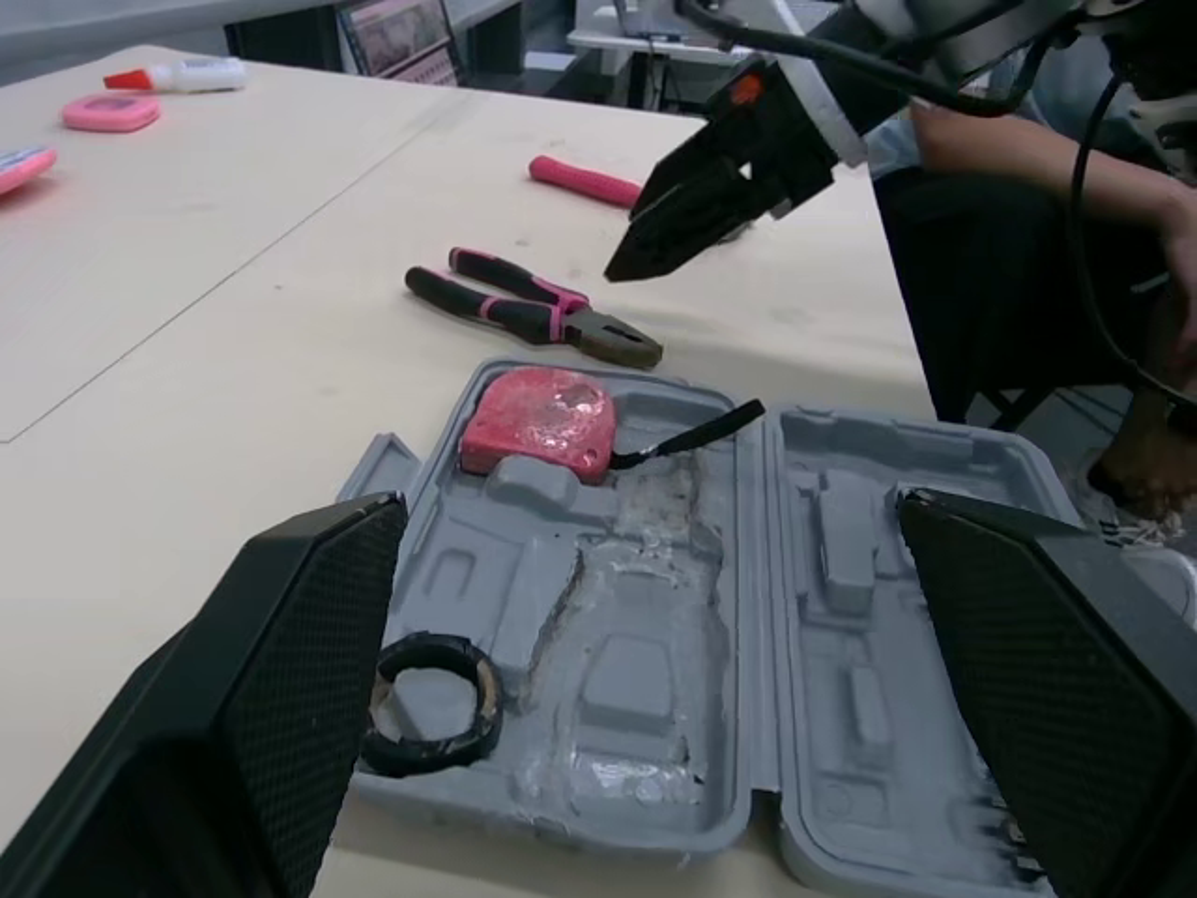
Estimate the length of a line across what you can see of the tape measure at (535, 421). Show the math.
Physical span ≈ 5.8 cm
Edges: (474, 416), (616, 428)
Apparent span = sqrt((616 - 474)^2 + (428 - 416)^2) = 143 px
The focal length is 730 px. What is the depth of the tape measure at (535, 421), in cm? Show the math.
Depth = focal length * physical span / apparent span = 730 * 5.8 / 143 = 29.6 cm
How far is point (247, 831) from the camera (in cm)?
6.2
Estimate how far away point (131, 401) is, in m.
0.328
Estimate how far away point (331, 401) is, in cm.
33.9
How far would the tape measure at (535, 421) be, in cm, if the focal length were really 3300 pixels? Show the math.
Depth = focal length * physical span / apparent span = 3300 * 5.8 / 143 = 133.8 cm
